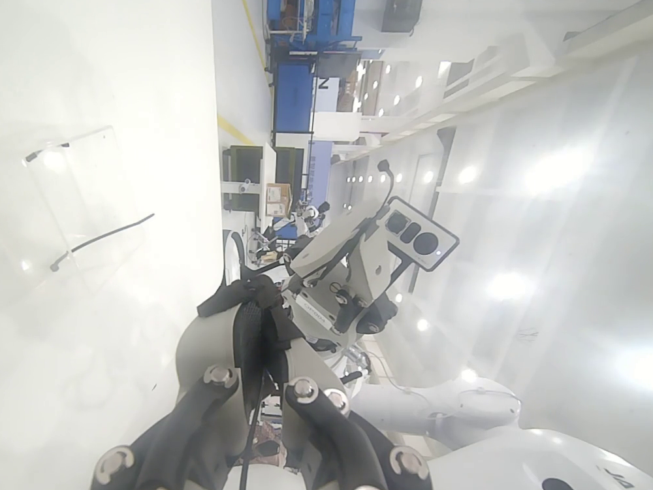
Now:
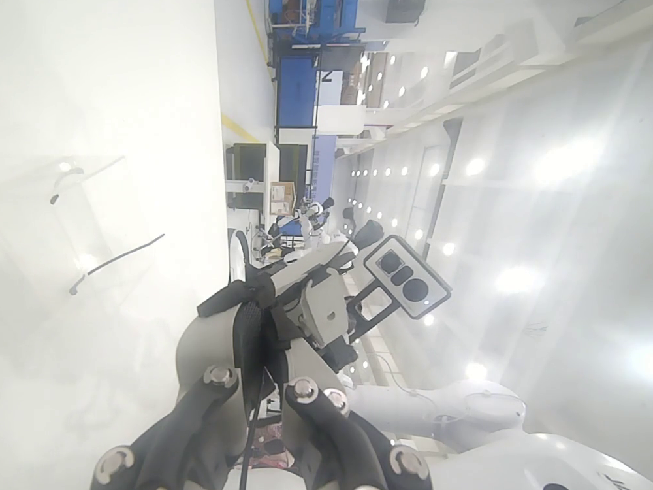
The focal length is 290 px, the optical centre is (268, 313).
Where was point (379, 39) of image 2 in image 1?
[374, 48]
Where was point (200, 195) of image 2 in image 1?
[195, 186]
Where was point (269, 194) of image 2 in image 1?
[265, 195]
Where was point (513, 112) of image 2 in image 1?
[505, 122]
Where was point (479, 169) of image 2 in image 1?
[472, 177]
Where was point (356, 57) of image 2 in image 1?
[352, 65]
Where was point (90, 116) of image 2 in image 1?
[78, 87]
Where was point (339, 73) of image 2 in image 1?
[336, 80]
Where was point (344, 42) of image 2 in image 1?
[340, 50]
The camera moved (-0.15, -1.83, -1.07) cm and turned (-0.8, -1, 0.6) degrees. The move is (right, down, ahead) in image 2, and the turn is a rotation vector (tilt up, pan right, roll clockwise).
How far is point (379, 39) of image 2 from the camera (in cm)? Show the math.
Same point in image 1: (374, 48)
Lens distortion: small
Corrected for the turn = (374, 48) rotated by (0.8, 1, -0.6) degrees = (378, 38)
Shift in x = 378 - 379 = -1 px, too small to triangulate
Depth by eye ≈ 428.0 cm
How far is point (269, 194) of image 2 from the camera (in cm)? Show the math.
Same point in image 1: (265, 195)
Lens distortion: small
Corrected for the turn = (265, 195) rotated by (0.8, 1, -0.6) degrees = (269, 190)
Shift in y = 190 - 194 = -4 px, too small to triangulate
Depth by eye ≈ 203.8 cm
